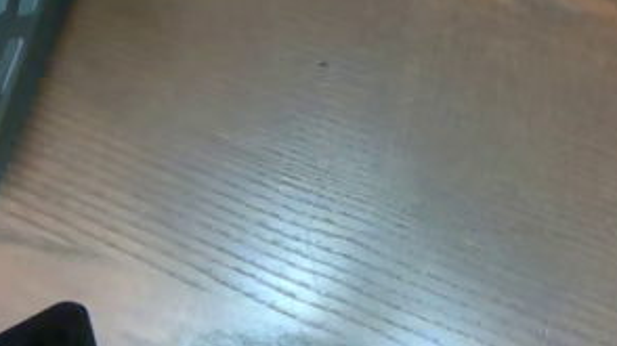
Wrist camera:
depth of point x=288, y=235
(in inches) about 13.6in
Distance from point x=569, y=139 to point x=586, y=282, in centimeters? about 7.1cm
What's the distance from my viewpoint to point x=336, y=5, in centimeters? about 32.0cm
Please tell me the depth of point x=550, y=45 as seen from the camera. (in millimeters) about 303mm
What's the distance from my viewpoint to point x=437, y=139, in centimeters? about 32.2cm
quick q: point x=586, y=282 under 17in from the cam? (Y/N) Y
